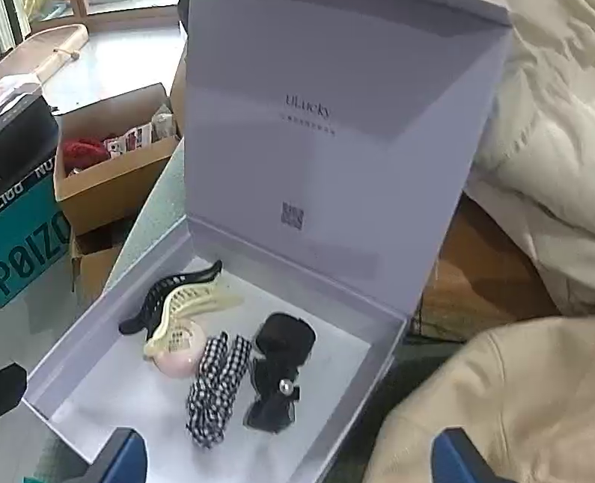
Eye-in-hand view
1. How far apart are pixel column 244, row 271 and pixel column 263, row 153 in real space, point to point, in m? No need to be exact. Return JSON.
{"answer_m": 0.13}
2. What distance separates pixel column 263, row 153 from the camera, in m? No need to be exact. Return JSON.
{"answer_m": 0.33}
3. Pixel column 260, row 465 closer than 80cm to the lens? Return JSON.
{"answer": true}
